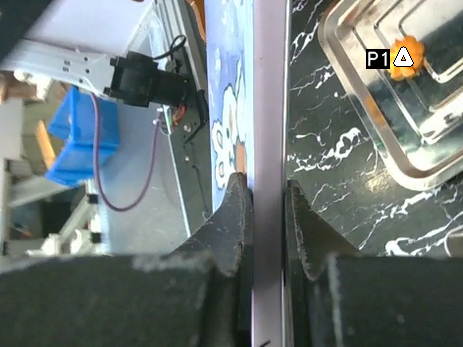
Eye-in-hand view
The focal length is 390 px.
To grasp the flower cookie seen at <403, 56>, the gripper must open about 3.8 centimetres.
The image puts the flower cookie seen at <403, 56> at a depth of 39.4 centimetres.
